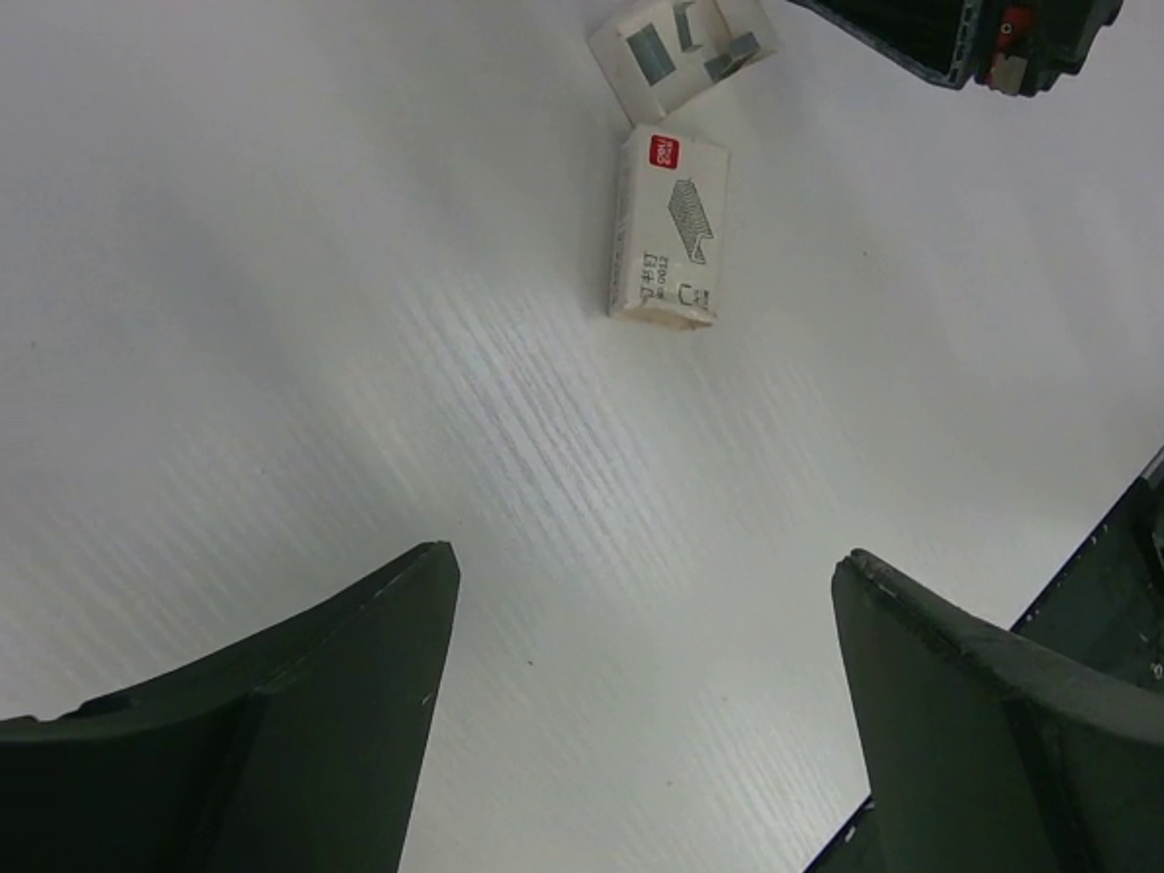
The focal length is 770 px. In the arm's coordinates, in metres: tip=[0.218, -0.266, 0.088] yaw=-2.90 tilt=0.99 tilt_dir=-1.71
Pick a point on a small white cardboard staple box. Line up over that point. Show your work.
Small white cardboard staple box: pixel (662, 49)
Spot straight below the gripper: (515, 545)
Offset right in the image: about 0.044 m
Offset up in the image: about 0.148 m
Image right, in the arm's axes = (cos(yaw), sin(yaw)) = (cos(-2.90), sin(-2.90)) = (-0.971, -0.239)
Image up, in the arm's axes = (-sin(yaw), cos(yaw)) = (0.239, -0.971)
Move = offset right * image right + offset up * image up = 0.044 * (-0.971, -0.239) + 0.148 * (0.239, -0.971) = (-0.007, -0.154) m
New position = tip + move = (0.218, -0.266) + (-0.007, -0.154) = (0.211, -0.420) m
Length of the move = sqrt((-0.007)^2 + (-0.154)^2) = 0.154 m
Lined up to begin with (within 0.02 m)? 0.154 >= 0.02, so no
